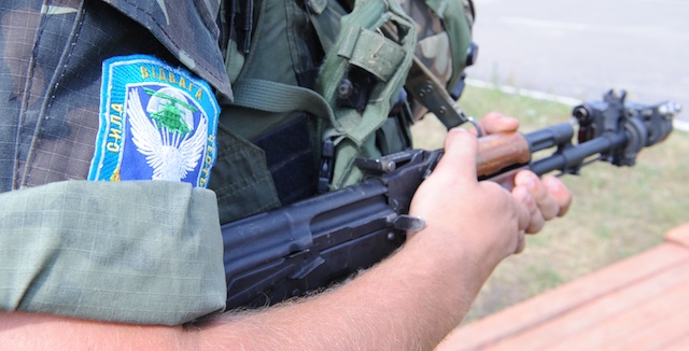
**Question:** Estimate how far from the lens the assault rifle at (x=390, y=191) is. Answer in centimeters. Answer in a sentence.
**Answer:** The assault rifle at (x=390, y=191) has a depth from the camera of 115.5 centimeters.

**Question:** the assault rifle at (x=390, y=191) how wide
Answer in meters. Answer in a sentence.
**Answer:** The physical width of the assault rifle at (x=390, y=191) comes out to 0.079 meters.

